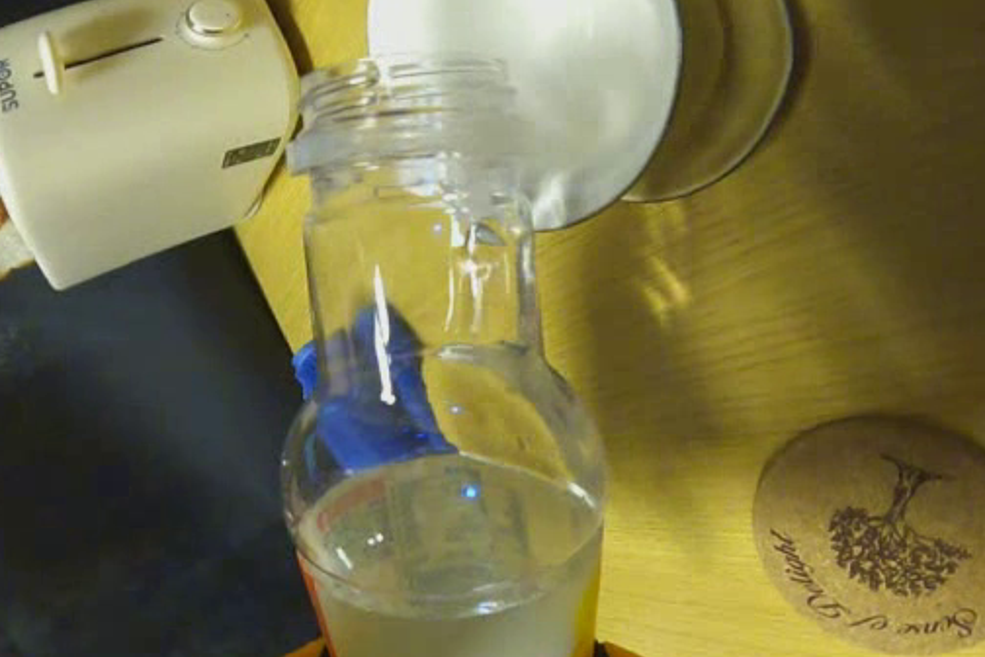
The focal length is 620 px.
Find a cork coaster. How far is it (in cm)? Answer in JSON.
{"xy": [894, 521], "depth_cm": 14.5}
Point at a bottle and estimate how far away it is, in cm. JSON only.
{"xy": [442, 452], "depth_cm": 9.3}
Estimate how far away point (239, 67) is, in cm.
23.1
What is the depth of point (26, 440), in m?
0.37
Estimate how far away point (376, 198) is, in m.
0.09
